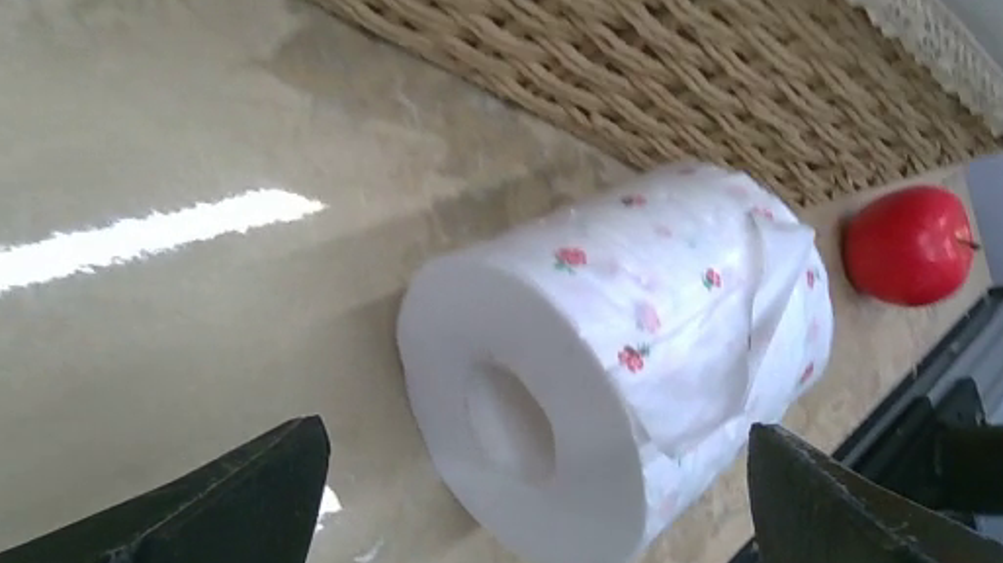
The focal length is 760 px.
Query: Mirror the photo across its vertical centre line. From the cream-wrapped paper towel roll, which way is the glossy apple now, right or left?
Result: Left.
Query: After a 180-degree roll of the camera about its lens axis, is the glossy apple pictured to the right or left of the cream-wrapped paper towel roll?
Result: Left.
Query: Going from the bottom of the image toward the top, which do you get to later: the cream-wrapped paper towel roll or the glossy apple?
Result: The glossy apple.
